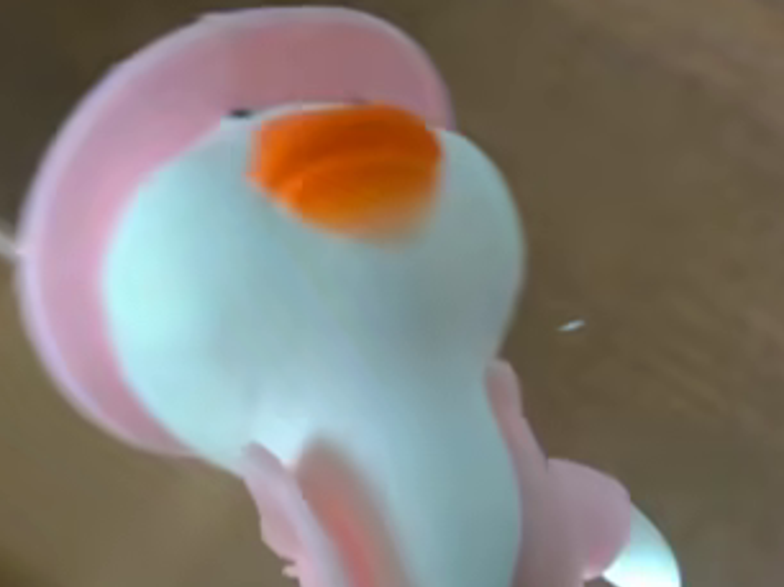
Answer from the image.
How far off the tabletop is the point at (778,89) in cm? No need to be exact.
About 0 centimeters.
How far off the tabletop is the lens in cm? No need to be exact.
About 28 centimeters.
